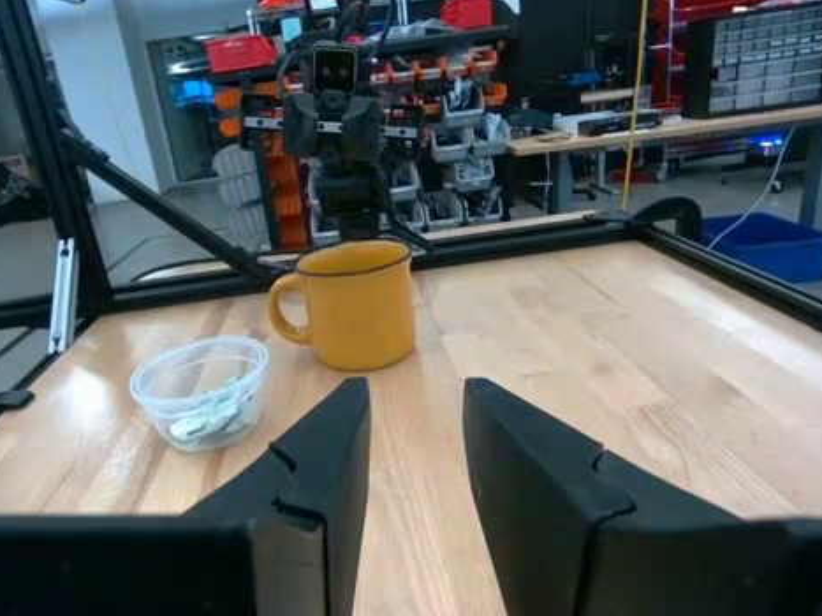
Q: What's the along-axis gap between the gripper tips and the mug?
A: 35.3cm
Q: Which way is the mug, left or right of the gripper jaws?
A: left
